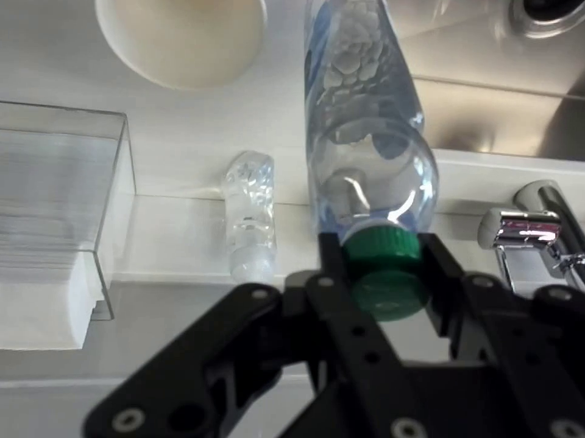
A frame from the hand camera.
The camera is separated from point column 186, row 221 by 498 millimetres.
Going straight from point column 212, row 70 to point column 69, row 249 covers 170 millimetres.
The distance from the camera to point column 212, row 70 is 270 millimetres.
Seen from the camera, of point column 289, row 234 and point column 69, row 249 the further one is point column 289, row 234.
